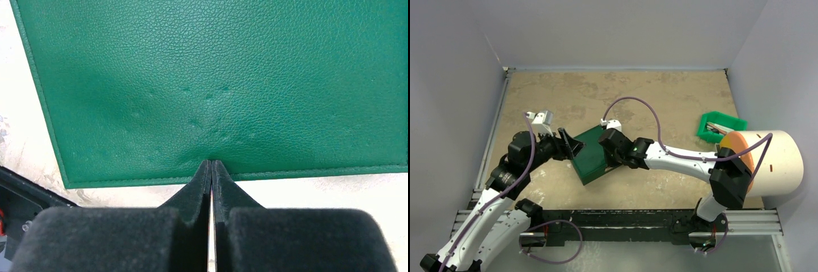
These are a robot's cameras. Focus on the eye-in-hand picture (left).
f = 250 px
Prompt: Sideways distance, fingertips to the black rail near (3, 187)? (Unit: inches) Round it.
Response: Roughly 10 in left for the black rail near (3, 187).

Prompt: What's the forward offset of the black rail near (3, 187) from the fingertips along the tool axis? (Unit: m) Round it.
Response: 0.06 m from the fingertips.

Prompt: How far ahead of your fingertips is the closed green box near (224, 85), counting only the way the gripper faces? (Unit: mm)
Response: The closed green box near (224, 85) is 27 mm ahead.

